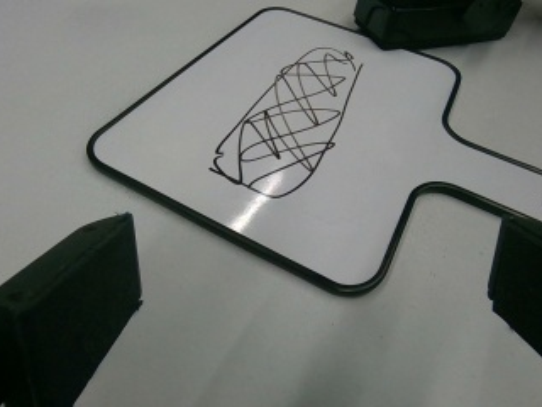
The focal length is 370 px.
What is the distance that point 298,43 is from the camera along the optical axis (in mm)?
264

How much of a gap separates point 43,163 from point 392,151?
183 mm

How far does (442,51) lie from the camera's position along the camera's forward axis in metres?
0.274

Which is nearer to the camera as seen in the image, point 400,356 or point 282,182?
point 400,356

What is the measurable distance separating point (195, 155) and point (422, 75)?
0.544ft

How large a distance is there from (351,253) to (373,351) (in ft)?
0.136

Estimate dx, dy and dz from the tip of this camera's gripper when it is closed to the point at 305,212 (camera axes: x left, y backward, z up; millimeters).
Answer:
(-4, -60, 3)

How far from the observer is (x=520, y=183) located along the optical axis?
0.626 feet

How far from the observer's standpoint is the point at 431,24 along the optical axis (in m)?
0.260

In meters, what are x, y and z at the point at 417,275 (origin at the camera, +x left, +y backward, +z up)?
(-0.064, -0.159, -0.032)

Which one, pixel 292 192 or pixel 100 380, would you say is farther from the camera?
pixel 292 192

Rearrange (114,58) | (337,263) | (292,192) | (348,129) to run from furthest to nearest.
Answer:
(114,58) > (348,129) > (292,192) > (337,263)

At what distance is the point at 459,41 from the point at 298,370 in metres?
0.272

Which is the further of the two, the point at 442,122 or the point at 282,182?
the point at 442,122

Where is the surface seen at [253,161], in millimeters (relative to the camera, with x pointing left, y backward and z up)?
(9, -191, 21)

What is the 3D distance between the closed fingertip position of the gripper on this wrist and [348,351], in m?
0.057

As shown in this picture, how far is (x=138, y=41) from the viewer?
261mm

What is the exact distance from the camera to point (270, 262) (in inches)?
6.28

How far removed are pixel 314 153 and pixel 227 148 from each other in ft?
0.151

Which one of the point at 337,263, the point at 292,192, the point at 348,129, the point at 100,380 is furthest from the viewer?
the point at 348,129

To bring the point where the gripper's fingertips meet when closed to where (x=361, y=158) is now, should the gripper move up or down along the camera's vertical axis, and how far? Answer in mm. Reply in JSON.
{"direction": "up", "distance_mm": 32}

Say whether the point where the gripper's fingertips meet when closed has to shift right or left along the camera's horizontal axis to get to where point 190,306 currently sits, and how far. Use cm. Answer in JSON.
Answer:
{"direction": "left", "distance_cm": 4.5}

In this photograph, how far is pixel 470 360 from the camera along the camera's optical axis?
0.455 ft

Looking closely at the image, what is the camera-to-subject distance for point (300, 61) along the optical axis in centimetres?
25.0

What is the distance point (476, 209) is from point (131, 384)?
0.569ft

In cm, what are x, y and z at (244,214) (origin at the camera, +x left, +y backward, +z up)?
(1.2, -17.1, -0.5)

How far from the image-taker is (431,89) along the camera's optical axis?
0.787 feet
